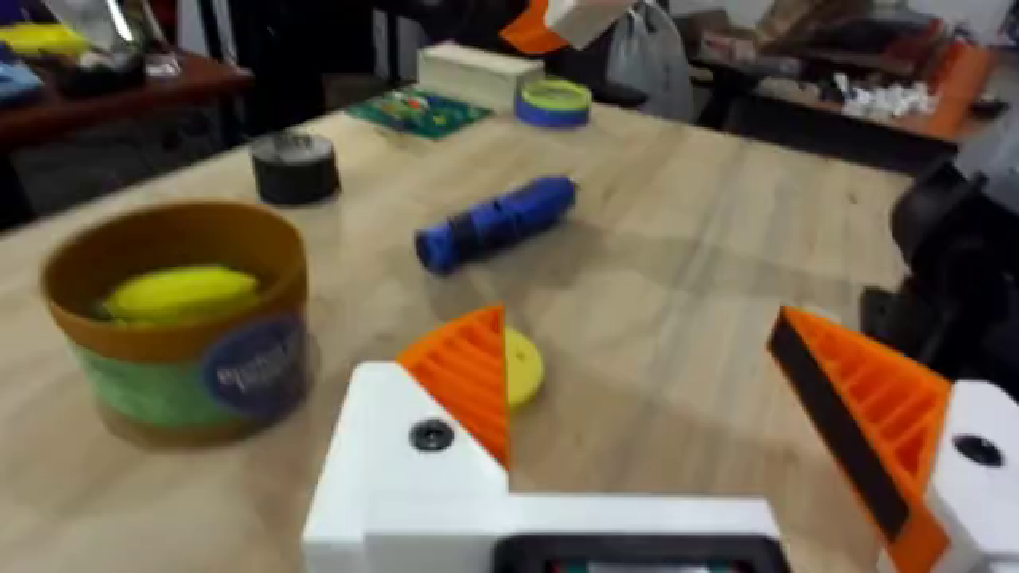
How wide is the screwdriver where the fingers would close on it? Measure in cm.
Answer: 5.0 centimetres
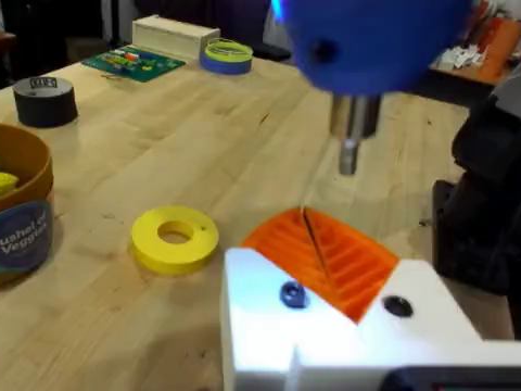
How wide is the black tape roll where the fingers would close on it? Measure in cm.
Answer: 8.2 centimetres
